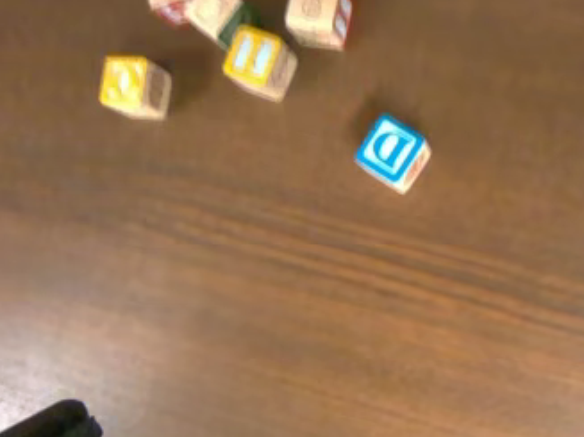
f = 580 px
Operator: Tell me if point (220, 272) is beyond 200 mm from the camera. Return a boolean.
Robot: true
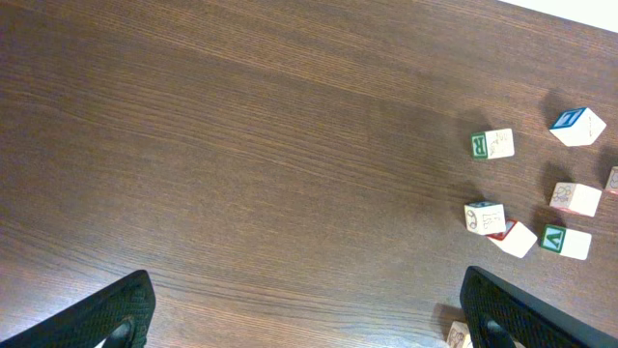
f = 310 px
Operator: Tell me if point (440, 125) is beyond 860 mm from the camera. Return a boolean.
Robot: false
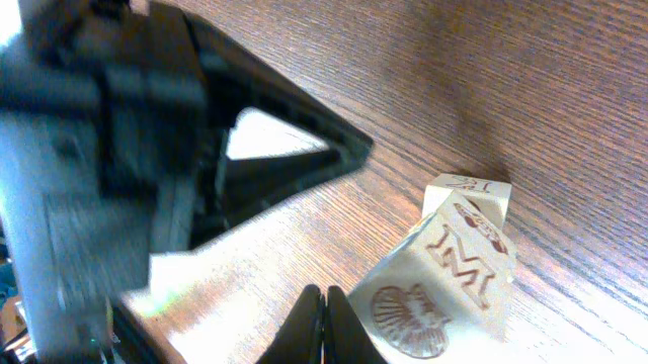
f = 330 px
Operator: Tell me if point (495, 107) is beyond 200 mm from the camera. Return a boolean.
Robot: false
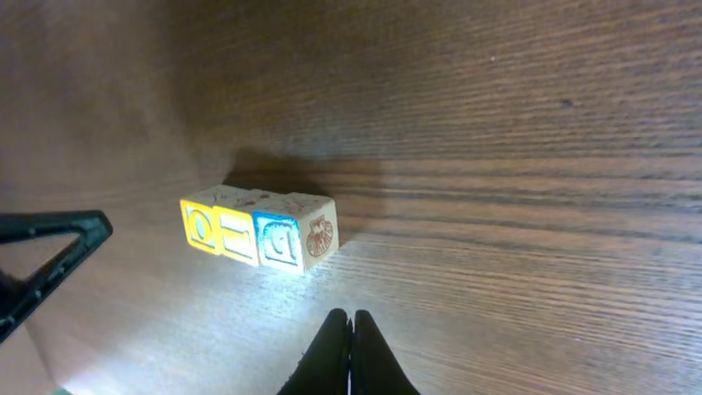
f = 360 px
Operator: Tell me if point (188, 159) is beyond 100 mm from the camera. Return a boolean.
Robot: true
